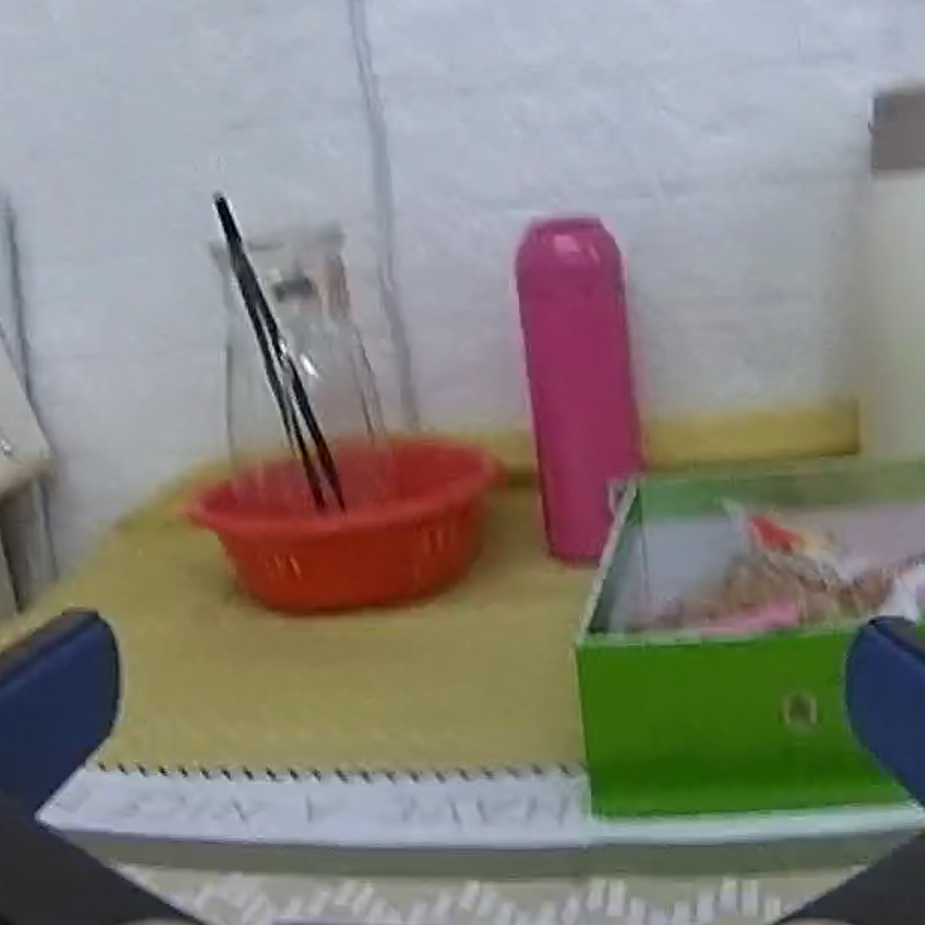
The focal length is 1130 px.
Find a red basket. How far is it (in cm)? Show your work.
Pixel: (412, 543)
Endpoints: (228, 554), (484, 504)
Size in pixels = sqrt((484 - 228)^2 + (554 - 504)^2) = 261 px
Physical size ≈ 14.6 cm
Distance from the camera = focal length * physical size / size in pixels = 1130 * 14.6 / 261 = 63.2 cm
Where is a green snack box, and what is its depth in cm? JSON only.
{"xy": [688, 719], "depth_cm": 35.3}
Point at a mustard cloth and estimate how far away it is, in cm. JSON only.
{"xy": [462, 679], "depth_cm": 50.2}
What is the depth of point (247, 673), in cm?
53.4
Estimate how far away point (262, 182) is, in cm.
75.3
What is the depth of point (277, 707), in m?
0.491
